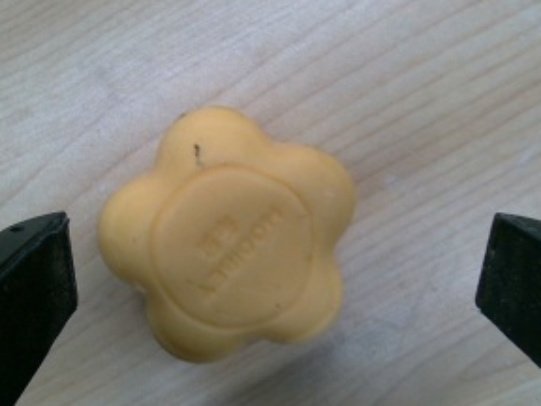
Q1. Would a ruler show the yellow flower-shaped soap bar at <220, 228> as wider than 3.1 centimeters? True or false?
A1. true

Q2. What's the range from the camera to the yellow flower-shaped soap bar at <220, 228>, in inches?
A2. The yellow flower-shaped soap bar at <220, 228> sits about 3.6 inches away.

